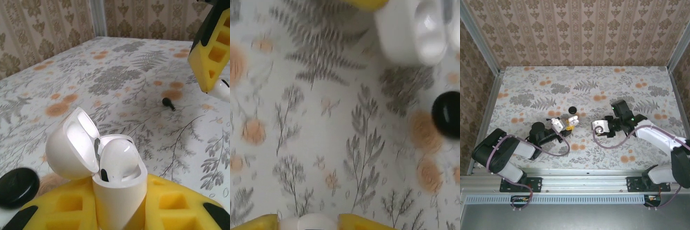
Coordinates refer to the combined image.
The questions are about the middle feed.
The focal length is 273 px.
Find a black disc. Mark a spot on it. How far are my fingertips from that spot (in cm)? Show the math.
Where the fingertips would meet: pixel (308, 228), depth ≈ 9.3 cm
Black disc: pixel (456, 115), depth ≈ 25.0 cm
Ahead = object depth - fingertip depth = 25.0 - 9.3 = 15.7 cm
Right of the fingertips ≈ 13.9 cm
Down from the fingertips ≈ -4.4 cm
Straight-line distance = √(ahead² + right² + down²) = √(15.7² + 13.9² + (-4.4)²) = 21.4 cm
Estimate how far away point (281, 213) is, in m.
0.191
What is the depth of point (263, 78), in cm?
21.5
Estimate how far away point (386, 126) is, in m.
0.243
